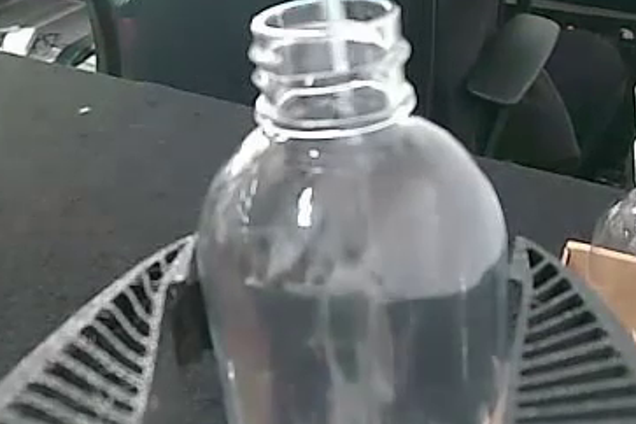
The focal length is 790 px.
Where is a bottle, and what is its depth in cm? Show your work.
Location: (353, 254)
Endpoints: (200, 274), (508, 274)
Size in pixels = 508 - 200 = 308 px
True size ~ 5.4 cm
Distance from the camera = focal length * true size / size in pixels = 790 * 5.4 / 308 = 13.9 cm
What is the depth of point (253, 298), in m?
0.132
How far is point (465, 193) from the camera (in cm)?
13.6
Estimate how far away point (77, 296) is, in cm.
41.0
